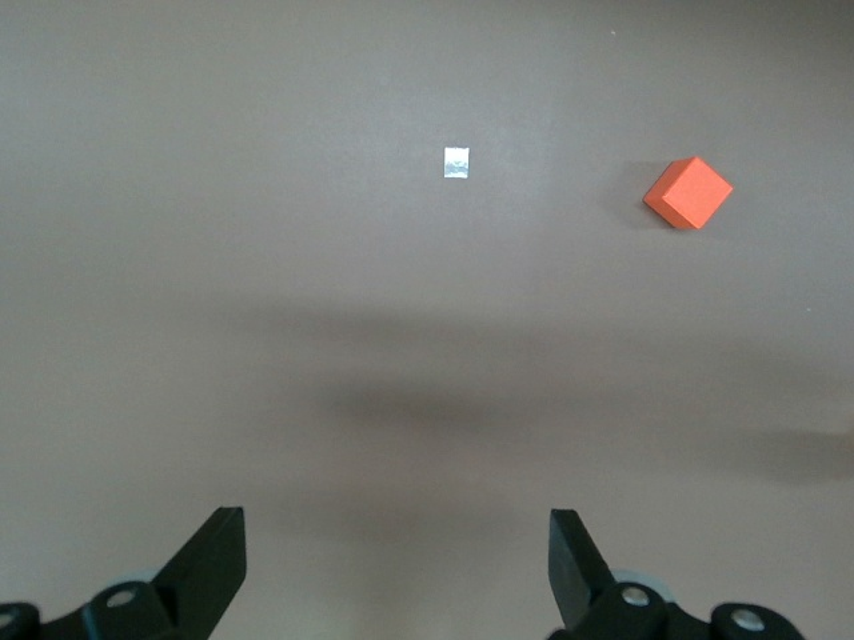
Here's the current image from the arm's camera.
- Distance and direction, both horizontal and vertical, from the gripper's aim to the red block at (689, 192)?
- 25.2 centimetres right, 15.9 centimetres up
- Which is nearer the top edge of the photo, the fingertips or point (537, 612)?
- the fingertips
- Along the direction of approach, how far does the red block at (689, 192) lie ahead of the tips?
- approx. 33.4 centimetres
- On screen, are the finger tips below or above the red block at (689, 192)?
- below
